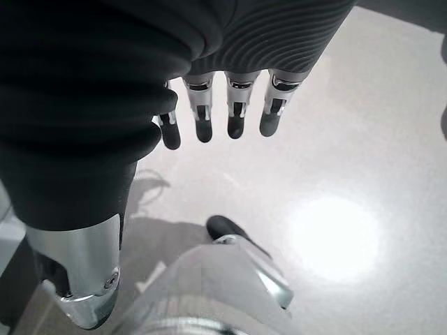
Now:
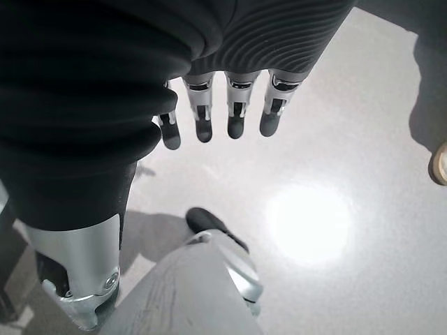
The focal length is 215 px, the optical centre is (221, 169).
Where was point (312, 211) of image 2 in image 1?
[339, 220]
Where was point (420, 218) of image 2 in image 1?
out of view
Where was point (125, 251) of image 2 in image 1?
[146, 260]
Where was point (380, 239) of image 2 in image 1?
[416, 249]
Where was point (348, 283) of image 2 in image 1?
[382, 298]
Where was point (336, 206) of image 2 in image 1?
[365, 214]
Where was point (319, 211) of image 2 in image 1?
[346, 219]
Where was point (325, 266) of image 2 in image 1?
[355, 279]
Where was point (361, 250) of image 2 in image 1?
[395, 262]
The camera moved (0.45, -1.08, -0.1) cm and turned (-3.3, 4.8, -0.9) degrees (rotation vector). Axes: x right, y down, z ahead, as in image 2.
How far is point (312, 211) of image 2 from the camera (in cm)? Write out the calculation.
Same point in image 1: (339, 220)
Lens distortion: small
Corrected for the turn = (339, 220) rotated by (3.3, -4.8, 0.9) degrees = (315, 207)
Parallax in y = 207 − 211 = -4 px, too small to triangulate
Depth by eye ≈ 48.4 cm
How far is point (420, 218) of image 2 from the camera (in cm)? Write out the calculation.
Same point in image 1: out of view, so can't triangulate
Depth by eye ≈ 49.2 cm
